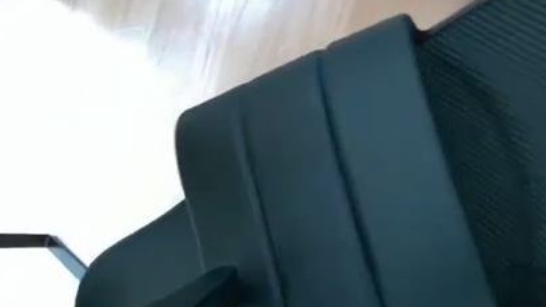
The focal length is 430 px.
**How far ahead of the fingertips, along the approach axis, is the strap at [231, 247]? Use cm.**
0.7cm

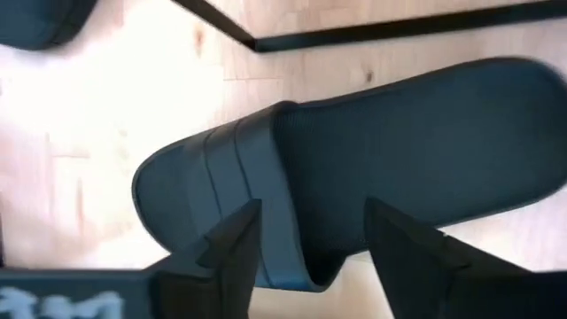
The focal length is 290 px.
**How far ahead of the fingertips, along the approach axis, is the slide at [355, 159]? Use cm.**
5.8cm

